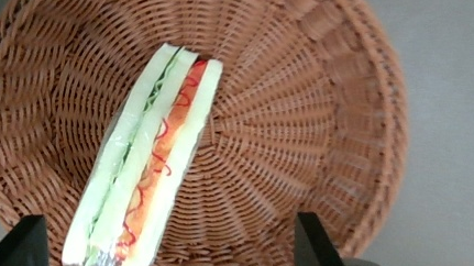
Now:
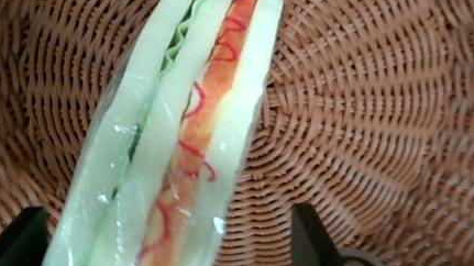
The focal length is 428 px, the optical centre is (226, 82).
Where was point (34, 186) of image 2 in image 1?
[57, 178]
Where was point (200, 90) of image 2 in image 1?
[166, 123]
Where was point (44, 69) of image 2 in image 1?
[68, 101]
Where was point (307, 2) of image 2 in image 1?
[239, 67]
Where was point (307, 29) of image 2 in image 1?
[239, 83]
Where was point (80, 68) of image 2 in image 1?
[93, 102]
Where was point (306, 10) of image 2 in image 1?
[238, 71]
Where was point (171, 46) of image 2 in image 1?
[150, 95]
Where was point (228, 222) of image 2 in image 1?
[186, 206]
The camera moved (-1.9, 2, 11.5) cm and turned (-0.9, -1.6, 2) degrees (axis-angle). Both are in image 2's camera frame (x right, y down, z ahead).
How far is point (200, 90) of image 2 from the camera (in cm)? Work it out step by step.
Match in image 1: (166, 123)
Lens distortion: small
Corrected for the turn = (166, 123) rotated by (0.9, 1.6, -2) degrees = (180, 118)
Parallax in y = 118 - 90 = 28 px
Pixels from centre = 118 - 82 = 36 px
Depth = (focal length × move down - pixels from centre × move ahead) / parallax = (428 × 2 - 36 × 11.5) / 28 = (856 - 414) / 28 = 442 / 28 = 15.8 cm
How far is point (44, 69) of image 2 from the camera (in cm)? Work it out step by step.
Match in image 1: (68, 101)
Lens distortion: small
Corrected for the turn = (68, 101) rotated by (0.9, 1.6, -2) degrees = (82, 99)
Parallax in x = 82 - 44 = 38 px
Pixels from centre = 82 - 226 = -144 px
Depth = (focal length × move right - pixels from centre × move ahead) / parallax = (428 × (-1.9) - (-144) × 11.5) / 38 = (-813.2 - (-1656)) / 38 = 842.8 / 38 = 22.2 cm
